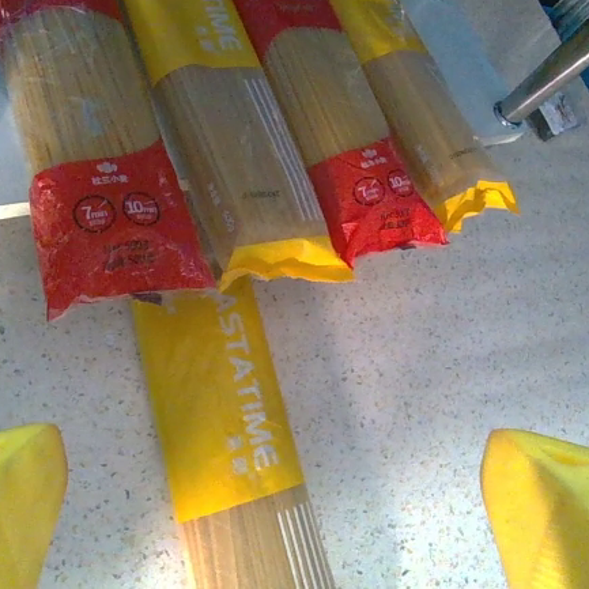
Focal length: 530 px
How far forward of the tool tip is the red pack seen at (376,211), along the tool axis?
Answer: 25.3 centimetres
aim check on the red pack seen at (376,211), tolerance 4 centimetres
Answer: no
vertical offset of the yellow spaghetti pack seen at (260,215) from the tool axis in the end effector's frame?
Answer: down: 4.3 centimetres
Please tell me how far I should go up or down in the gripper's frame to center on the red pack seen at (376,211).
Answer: down: 5.3 centimetres
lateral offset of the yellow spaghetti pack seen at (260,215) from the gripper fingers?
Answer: left: 0.8 centimetres
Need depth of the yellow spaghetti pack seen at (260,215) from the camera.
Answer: 30.7 centimetres
